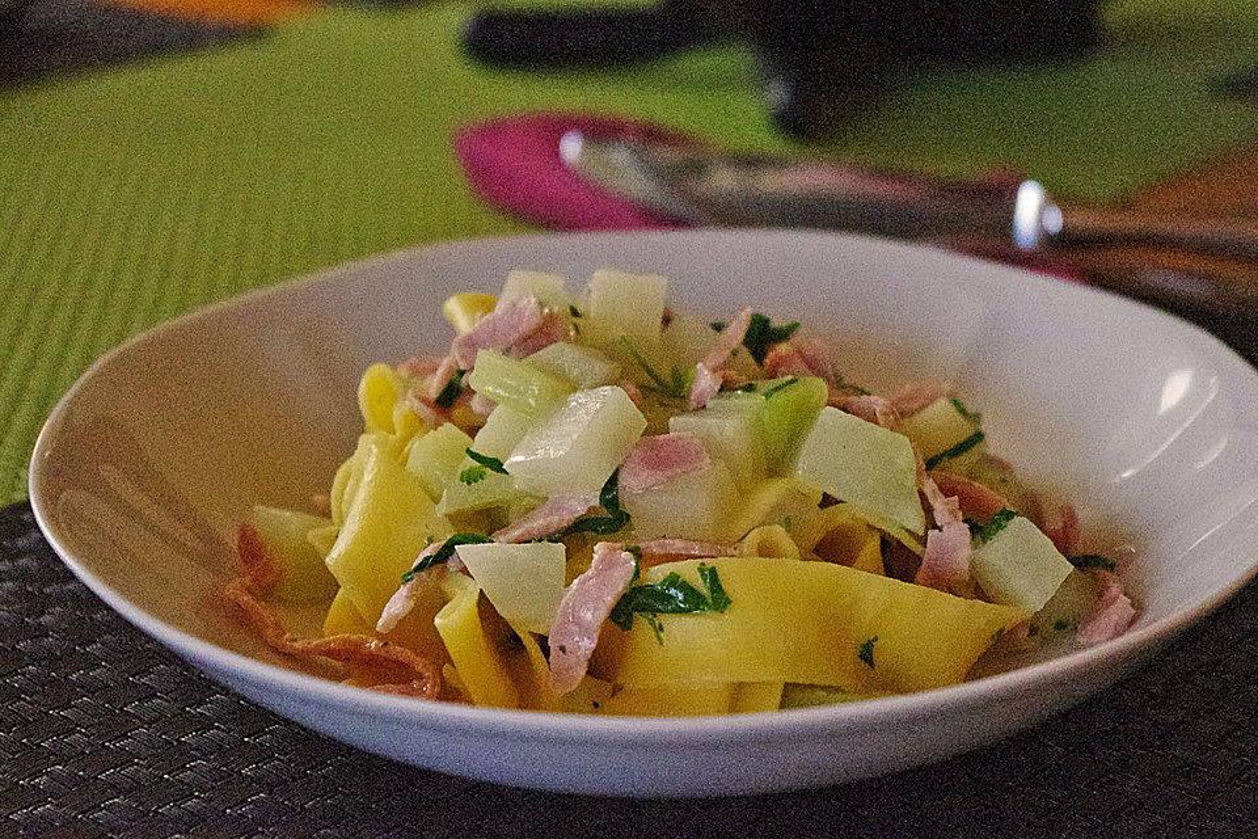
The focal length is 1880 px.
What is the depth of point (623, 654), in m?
0.311
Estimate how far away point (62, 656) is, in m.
0.335
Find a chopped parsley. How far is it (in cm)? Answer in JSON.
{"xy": [670, 599], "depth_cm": 30.6}
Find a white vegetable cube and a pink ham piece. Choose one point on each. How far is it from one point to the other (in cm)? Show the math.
White vegetable cube: pixel (578, 443), depth ≈ 32.4 cm
Pink ham piece: pixel (586, 614), depth ≈ 30.6 cm
Gap across the image ≈ 2.8 cm
Depth gap = 32.4 − 30.6 = 1.8 cm
Distance = √(gap across the image² + depth gap²) = √(2.8² + 1.8²) = 3.3 cm
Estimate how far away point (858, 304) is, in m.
0.441
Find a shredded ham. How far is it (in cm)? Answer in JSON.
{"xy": [341, 648], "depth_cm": 31.8}
